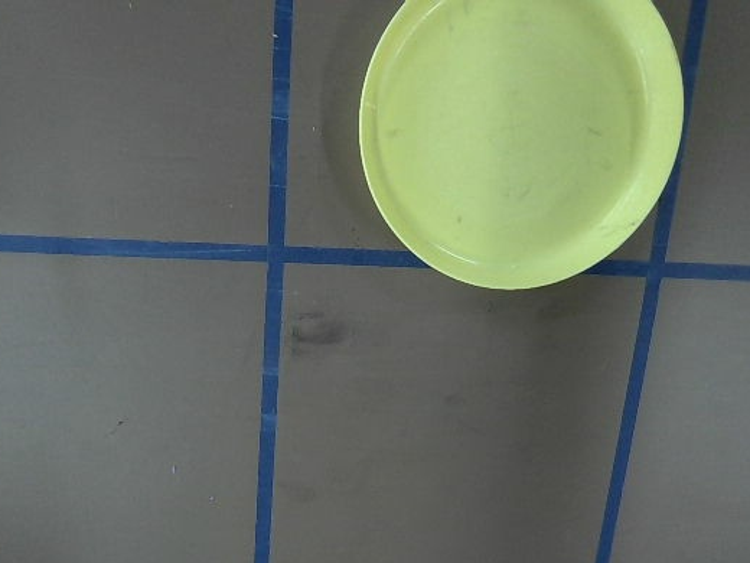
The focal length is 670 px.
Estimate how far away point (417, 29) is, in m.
0.371
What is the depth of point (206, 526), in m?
0.444
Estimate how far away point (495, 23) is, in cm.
37.6
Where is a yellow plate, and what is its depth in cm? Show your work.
Pixel: (521, 121)
Edges: (361, 144), (677, 144)
Apparent span = 677 − 361 = 316 px
Real span ≈ 18.5 cm
Depth = focal length × real span ÷ apparent span = 670 × 18.5 ÷ 316 = 39.2 cm
